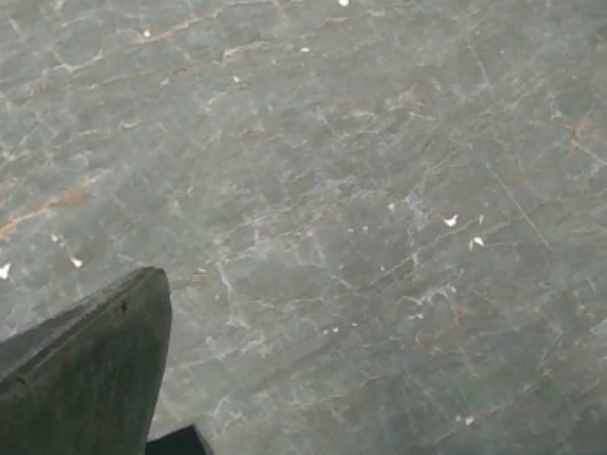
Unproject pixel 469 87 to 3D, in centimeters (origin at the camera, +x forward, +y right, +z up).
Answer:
(60.0, 13.4, 11.2)

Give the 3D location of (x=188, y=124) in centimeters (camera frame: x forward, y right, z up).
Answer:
(58.6, -8.4, 7.8)

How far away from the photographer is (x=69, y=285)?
21.61 inches

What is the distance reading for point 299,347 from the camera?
0.54 meters

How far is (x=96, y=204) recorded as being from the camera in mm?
566

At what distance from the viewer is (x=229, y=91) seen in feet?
1.95

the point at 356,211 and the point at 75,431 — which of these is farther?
the point at 356,211

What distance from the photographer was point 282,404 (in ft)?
1.73

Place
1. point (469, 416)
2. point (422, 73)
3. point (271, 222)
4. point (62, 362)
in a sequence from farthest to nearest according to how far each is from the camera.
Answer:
point (422, 73)
point (271, 222)
point (469, 416)
point (62, 362)

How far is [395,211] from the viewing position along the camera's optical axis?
22.37 inches

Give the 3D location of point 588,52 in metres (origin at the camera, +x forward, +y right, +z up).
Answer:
(0.612, 0.239, 0.147)

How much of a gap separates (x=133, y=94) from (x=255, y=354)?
0.22 meters

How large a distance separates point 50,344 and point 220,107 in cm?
49.6

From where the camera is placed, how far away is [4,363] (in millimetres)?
102

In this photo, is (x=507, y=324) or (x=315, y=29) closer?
(x=507, y=324)

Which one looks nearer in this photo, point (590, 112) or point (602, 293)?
point (602, 293)

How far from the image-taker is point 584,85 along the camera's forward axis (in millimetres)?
602

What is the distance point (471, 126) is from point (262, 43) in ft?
0.58

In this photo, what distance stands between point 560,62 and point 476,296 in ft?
0.70

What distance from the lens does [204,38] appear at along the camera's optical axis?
1.995 ft

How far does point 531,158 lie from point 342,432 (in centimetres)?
25.2

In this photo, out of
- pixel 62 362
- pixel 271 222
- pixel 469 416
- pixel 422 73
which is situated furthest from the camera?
pixel 422 73

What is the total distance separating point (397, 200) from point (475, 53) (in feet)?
0.48
